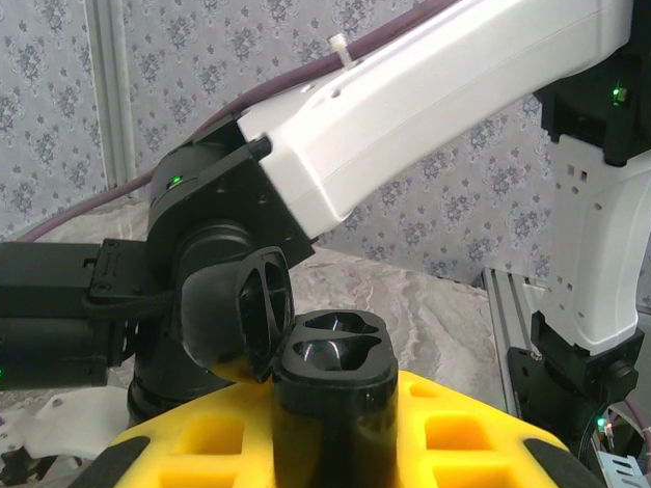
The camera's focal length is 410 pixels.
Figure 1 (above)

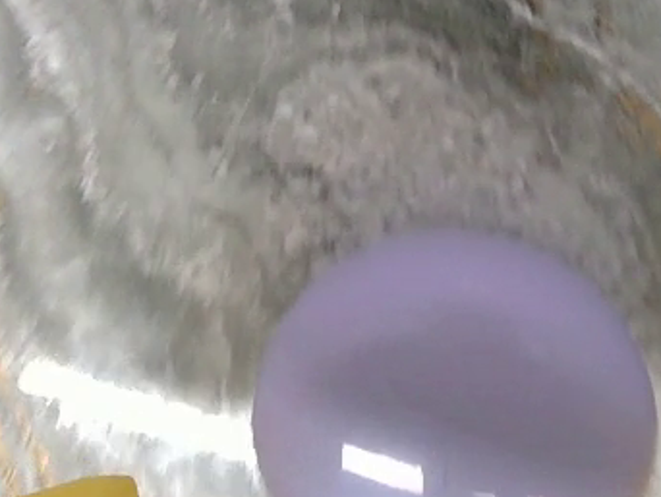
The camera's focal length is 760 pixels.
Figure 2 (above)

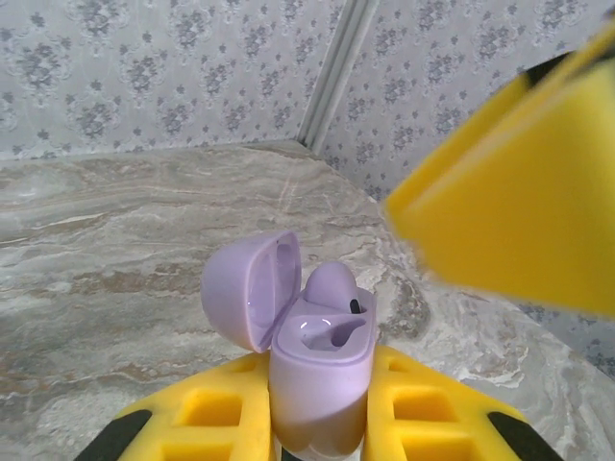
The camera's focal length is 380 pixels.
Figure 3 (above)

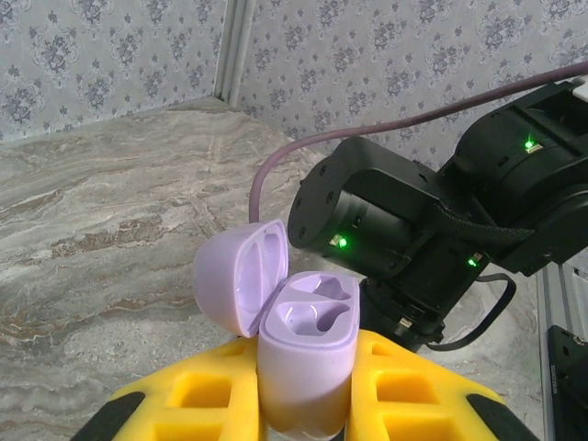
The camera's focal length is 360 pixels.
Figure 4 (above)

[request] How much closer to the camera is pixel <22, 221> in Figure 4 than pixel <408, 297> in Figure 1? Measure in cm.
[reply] 23.4cm
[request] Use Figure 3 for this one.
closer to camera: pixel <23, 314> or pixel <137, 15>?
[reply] pixel <23, 314>
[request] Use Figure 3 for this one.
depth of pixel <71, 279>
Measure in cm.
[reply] approximately 32.7cm
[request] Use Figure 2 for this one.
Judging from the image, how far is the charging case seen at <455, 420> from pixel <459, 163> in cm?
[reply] approximately 3.2cm
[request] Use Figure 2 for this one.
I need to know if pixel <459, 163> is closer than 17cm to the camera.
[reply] yep
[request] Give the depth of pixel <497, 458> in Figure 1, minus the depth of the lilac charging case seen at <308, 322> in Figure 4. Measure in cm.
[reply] -2.4cm
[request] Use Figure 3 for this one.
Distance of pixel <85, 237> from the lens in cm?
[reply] approximately 37.0cm
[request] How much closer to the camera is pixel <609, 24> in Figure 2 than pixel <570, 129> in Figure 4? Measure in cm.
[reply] 9.5cm
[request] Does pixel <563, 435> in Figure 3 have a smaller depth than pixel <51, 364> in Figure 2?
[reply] nope
